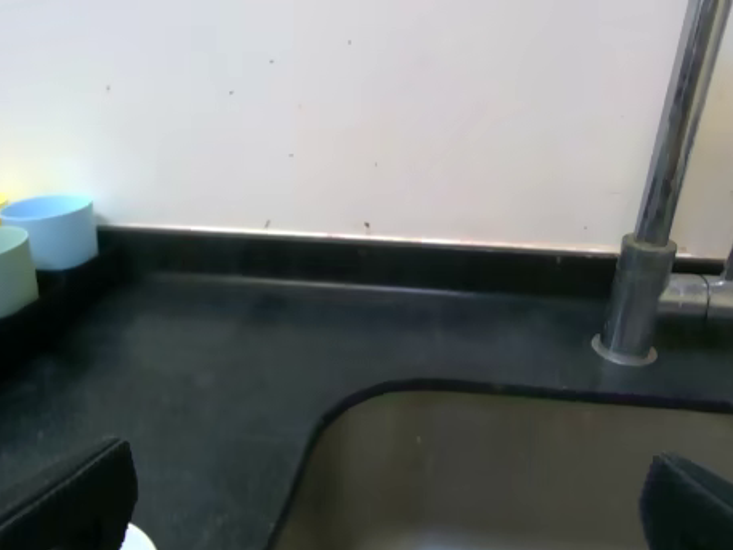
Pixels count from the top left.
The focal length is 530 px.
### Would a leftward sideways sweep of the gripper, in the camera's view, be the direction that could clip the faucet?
No

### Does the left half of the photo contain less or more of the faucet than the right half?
Less

